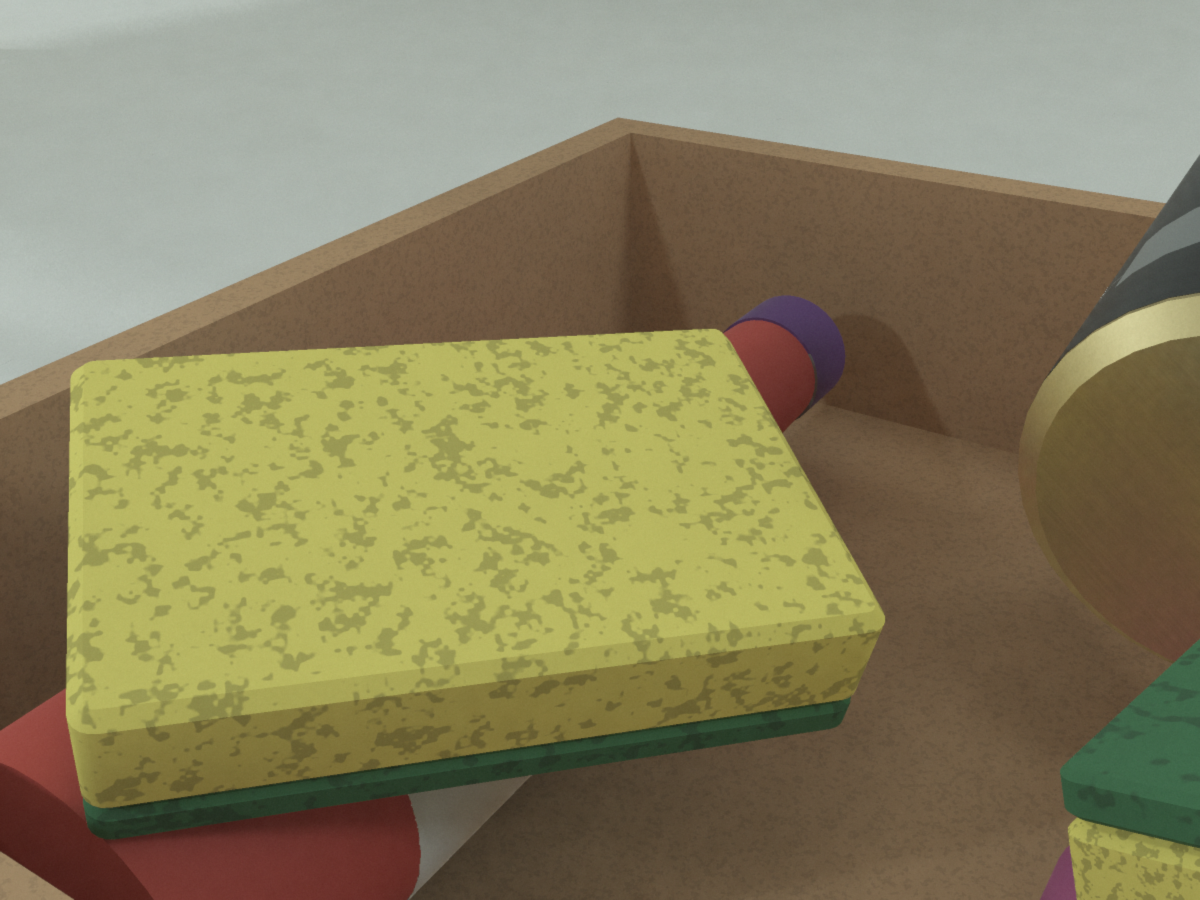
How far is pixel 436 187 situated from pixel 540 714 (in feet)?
1.462

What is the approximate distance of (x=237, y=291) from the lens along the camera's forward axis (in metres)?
0.286

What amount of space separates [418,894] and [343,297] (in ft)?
0.448

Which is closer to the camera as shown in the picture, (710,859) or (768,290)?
(710,859)

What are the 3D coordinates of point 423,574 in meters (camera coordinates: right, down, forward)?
(-0.023, 0.017, 0.175)

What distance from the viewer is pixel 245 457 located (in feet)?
0.614

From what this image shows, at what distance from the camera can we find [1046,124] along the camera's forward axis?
2.160 ft

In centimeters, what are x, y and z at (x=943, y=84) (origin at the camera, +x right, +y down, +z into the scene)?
(19.1, -20.3, 73.2)

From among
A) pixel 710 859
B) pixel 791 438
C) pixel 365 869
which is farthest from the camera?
pixel 791 438

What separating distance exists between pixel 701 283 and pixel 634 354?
18.3cm

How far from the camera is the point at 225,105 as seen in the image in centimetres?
71.9

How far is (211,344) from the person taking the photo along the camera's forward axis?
0.273 m

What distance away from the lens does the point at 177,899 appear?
0.169m

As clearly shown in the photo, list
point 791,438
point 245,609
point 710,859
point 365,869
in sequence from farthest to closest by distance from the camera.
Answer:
point 791,438, point 710,859, point 365,869, point 245,609

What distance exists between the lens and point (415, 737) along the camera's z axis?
16.9 centimetres

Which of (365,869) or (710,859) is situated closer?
(365,869)

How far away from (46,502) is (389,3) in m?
0.796

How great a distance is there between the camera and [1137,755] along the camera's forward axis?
0.458ft

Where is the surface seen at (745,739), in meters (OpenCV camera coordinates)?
(0.021, 0.042, 0.192)

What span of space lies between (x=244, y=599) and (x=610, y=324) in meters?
0.252

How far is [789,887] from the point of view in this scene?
23.1 cm

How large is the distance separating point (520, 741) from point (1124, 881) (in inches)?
3.00

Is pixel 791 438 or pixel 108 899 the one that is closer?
pixel 108 899
